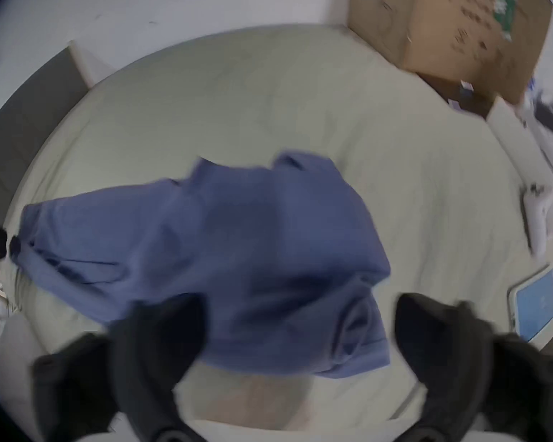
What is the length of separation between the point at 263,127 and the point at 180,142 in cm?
11.0

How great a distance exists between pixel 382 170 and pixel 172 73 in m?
0.538

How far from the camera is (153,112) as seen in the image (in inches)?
11.29

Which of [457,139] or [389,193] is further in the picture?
[457,139]

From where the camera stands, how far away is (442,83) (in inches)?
11.69

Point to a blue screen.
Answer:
(537, 298)

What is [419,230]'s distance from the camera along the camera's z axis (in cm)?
15.7

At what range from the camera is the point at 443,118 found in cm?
23.1

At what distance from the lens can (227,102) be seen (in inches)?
10.51

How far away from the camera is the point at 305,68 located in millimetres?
311

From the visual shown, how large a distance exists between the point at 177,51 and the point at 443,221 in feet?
3.028

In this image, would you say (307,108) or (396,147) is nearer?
(396,147)

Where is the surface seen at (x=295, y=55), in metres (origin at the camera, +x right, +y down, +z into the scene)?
(0.034, -0.372, 0.354)

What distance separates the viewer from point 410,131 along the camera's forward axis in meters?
0.216

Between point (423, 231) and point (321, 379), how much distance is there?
0.154 metres

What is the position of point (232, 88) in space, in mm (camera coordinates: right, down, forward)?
(-79, -220, 288)

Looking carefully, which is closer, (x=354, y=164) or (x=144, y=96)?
(x=354, y=164)

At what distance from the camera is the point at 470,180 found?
174mm
